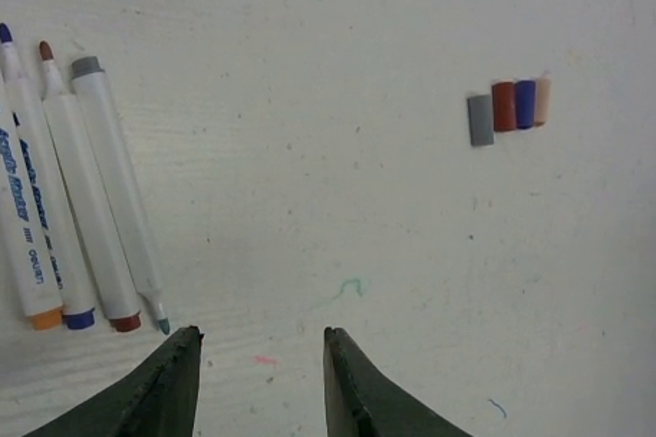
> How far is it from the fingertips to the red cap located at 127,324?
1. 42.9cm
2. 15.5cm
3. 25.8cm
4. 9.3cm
4.
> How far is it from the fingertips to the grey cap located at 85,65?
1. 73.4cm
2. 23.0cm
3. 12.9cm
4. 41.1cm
3.
